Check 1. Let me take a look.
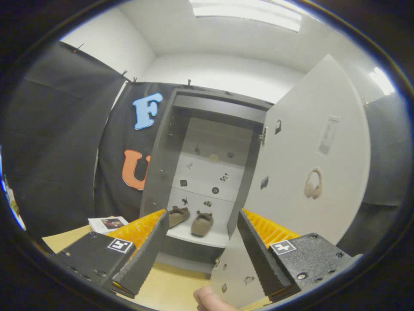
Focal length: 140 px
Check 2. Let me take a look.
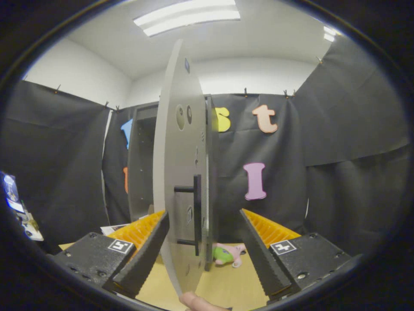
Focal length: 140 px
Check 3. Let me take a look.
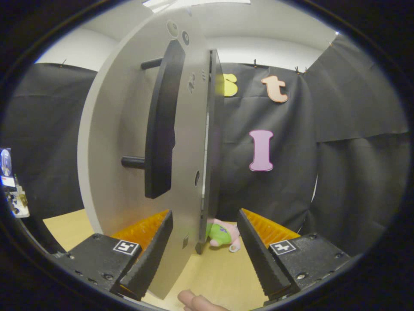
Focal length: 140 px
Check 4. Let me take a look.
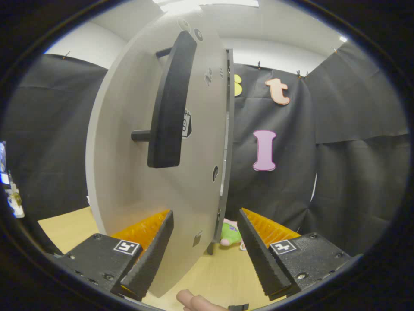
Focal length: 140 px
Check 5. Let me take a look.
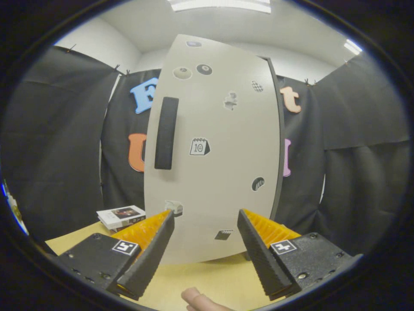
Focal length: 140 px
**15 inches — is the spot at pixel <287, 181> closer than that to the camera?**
No

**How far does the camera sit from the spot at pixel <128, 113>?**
Close to 37.7 inches.

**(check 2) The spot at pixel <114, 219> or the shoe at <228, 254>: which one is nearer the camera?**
That would be the shoe at <228, 254>.

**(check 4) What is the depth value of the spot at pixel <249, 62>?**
It's about 38.0 inches away.

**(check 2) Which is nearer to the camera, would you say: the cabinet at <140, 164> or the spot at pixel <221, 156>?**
The cabinet at <140, 164>.

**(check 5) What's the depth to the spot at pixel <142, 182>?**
Estimated at 34.8 inches.

